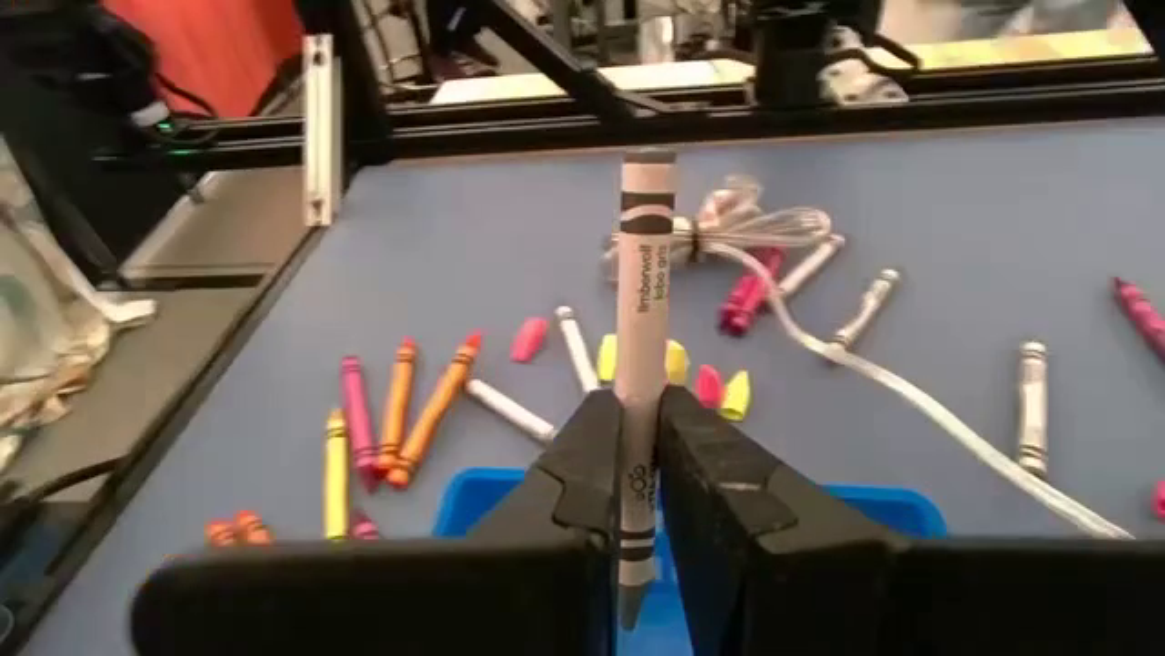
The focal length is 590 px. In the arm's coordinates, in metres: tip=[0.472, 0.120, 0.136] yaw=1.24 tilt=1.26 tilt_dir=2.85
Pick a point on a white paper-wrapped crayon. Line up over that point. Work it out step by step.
White paper-wrapped crayon: pixel (641, 274)
Spot straight below the gripper: (636, 427)
Gap right in the picture ≈ 0.002 m
Gap up in the picture ≈ 0.005 m
Picture right, in the arm's axes = (cos(yaw), sin(yaw)) = (cos(1.24), sin(1.24)) = (0.325, 0.946)
Picture up, in the arm's axes = (-sin(yaw), cos(yaw)) = (-0.946, 0.325)
Move = gap right × picture right + gap up × picture up = 0.002 × (0.325, 0.946) + 0.005 × (-0.946, 0.325) = (-0.004, 0.004) m
Goal = tip + move = (0.472, 0.120) + (-0.004, 0.004) = (0.468, 0.124) m
Length of the move = √((-0.004)² + 0.004²) = 0.006 m
Lined up to begin with (within 0.02 m)? 0.006 < 0.02, so yes
